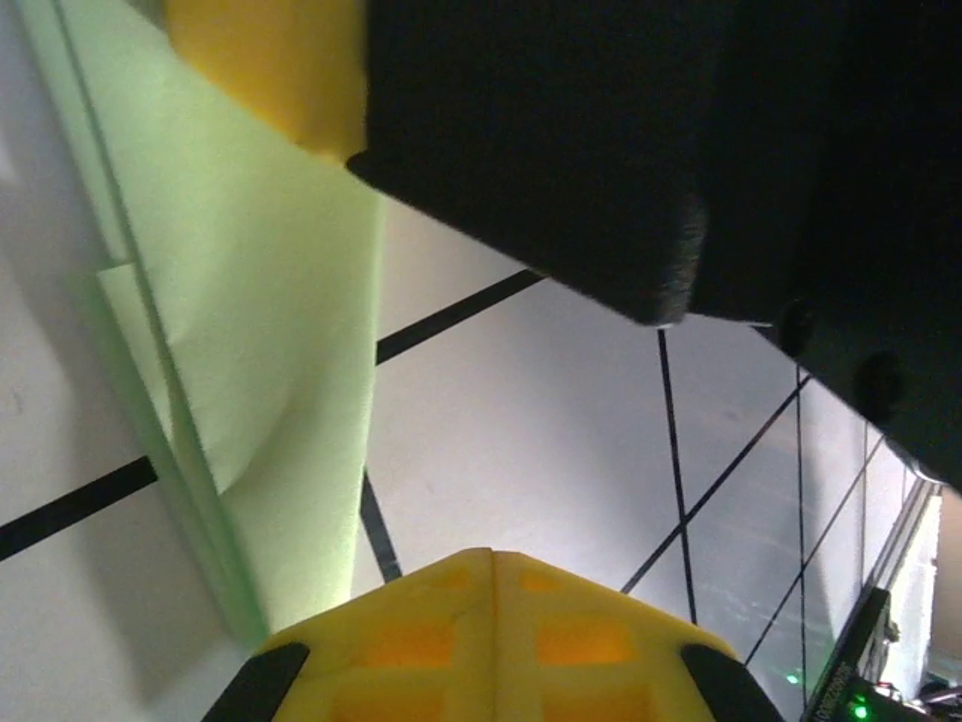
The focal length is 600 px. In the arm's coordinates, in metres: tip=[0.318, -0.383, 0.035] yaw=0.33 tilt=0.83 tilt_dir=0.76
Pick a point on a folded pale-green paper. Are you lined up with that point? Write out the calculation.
Folded pale-green paper: pixel (256, 301)
Going straight down, the gripper lands at: (392, 533)
Error right in the picture ≈ -0.024 m
Error up in the picture ≈ 0.044 m
Picture right, in the arm's axes = (cos(yaw), sin(yaw)) = (cos(0.33), sin(0.33)) = (0.946, 0.324)
Picture up, in the arm's axes = (-sin(yaw), cos(yaw)) = (-0.324, 0.946)
Move = error right × picture right + error up × picture up = -0.024 × (0.946, 0.324) + 0.044 × (-0.324, 0.946) = (-0.037, 0.034) m
New position = tip + move = (0.318, -0.383) + (-0.037, 0.034) = (0.281, -0.349) m
Length of the move = √((-0.037)² + 0.034²) = 0.050 m
Lined up (within 0.02 m)? 0.050 ≥ 0.02, so no
